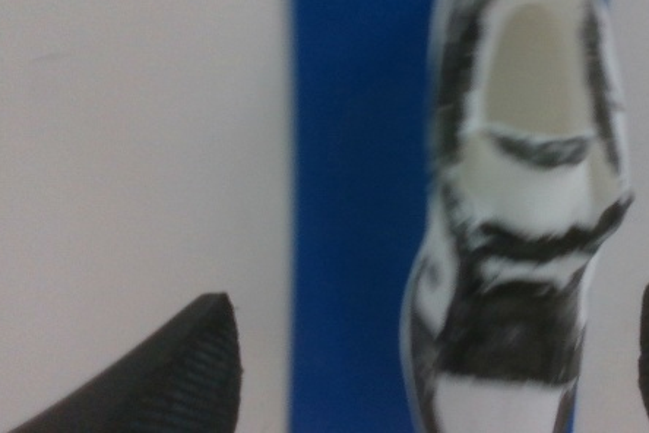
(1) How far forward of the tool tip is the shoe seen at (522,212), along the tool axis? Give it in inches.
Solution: 1.4 in
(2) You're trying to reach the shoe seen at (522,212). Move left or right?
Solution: right
